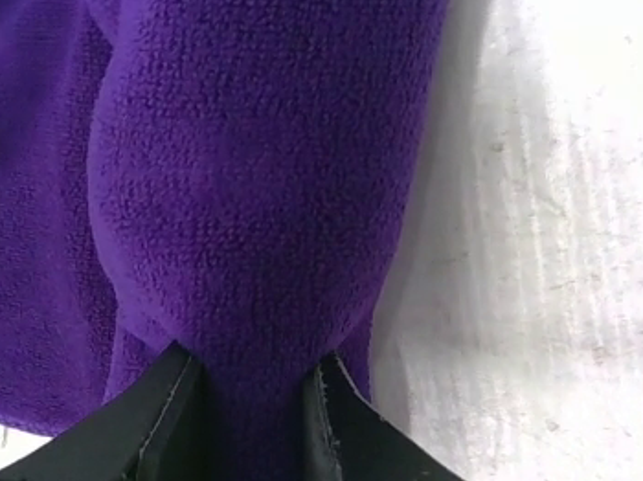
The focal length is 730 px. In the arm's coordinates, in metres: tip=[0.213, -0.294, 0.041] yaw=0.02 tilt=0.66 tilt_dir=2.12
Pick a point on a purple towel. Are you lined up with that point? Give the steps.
Purple towel: at (180, 44)
Going straight down, the gripper lands at: (302, 307)
Error right in the image ≈ -0.005 m
Error up in the image ≈ 0.061 m
Image right, in the arm's axes = (cos(yaw), sin(yaw)) = (cos(0.02), sin(0.02)) = (1.000, 0.020)
Image up, in the arm's axes = (-sin(yaw), cos(yaw)) = (-0.020, 1.000)
Move = error right × image right + error up × image up = -0.005 × (1.000, 0.020) + 0.061 × (-0.020, 1.000) = (-0.006, 0.061) m
New position = tip + move = (0.213, -0.294) + (-0.006, 0.061) = (0.207, -0.233) m
Length of the move = √((-0.006)² + 0.061²) = 0.061 m
Lined up (within 0.02 m)? 0.061 ≥ 0.02, so no
